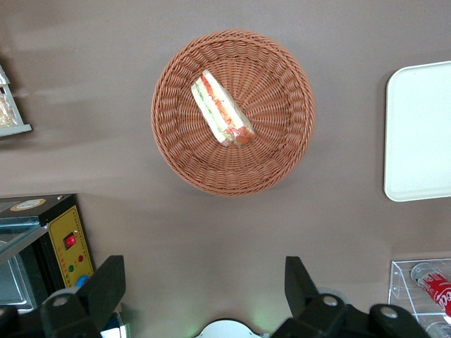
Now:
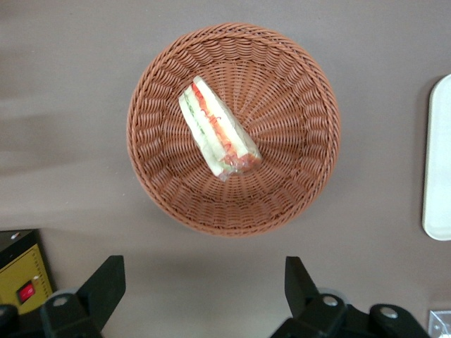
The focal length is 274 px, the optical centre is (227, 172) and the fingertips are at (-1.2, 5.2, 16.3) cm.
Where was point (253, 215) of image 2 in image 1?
[248, 179]
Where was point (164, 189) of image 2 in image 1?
[179, 159]
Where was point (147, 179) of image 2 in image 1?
[166, 150]
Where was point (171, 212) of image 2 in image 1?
[184, 176]
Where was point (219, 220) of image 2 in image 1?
[222, 183]
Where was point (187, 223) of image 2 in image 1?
[196, 185]
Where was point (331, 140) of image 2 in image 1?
[308, 119]
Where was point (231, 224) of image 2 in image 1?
[231, 186]
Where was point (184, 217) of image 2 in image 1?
[194, 180]
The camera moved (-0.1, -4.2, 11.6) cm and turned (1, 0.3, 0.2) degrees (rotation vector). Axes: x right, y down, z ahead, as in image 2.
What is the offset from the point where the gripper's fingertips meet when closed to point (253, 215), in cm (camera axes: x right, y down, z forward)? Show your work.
In image 1: (248, 179)
Lens distortion: small
Without the rotation = (248, 179) rotated by (-1, -0.3, -0.2) degrees = (247, 184)
Disparity in y = 184 - 215 = -31 px
Pixels from centre = 184 - 172 = 12 px
Depth = (focal length * move down - pixels from centre * move ahead) / disparity = (274 * (-4.2) - 12 * 11.6) / (-31) = (-1150.8 - 139.2) / (-31) = -1290 / (-31) = 41.6 cm
Right of the camera = (x - centre x) * depth / focal length = (253 - 227) * 41.6 / 274 = 3.9 cm
Down from the camera = (y - centre y) * depth / focal length = (215 - 172) * 41.6 / 274 = 6.5 cm
From the fingertips = (right, down, depth) - fingertips = (3.9, 6.5, 41.6) - (-1.2, 5.2, 16.3) = (5.1, 1.3, 25.3) cm
Between the fingers? no
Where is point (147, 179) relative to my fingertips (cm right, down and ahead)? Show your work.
In image 1: (166, 150)
Lens distortion: small
Without the rotation = (166, 150) rotated by (-1, -0.3, -0.2) degrees = (165, 155)
Disparity in y = 155 - 179 = -24 px
Pixels from centre = 155 - 172 = -17 px
Depth = (focal length * move down - pixels from centre * move ahead) / disparity = (274 * (-4.2) - (-17) * 11.6) / (-24) = (-1150.8 - (-197.2)) / (-24) = -953.6 / (-24) = 39.7 cm
Right of the camera = (x - centre x) * depth / focal length = (147 - 227) * 39.7 / 274 = -11.6 cm
Down from the camera = (y - centre y) * depth / focal length = (179 - 172) * 39.7 / 274 = 1.0 cm
From the fingertips = (right, down, depth) - fingertips = (-11.6, 1.0, 39.7) - (-1.2, 5.2, 16.3) = (-10.4, -4.2, 23.4) cm
Between the fingers? no
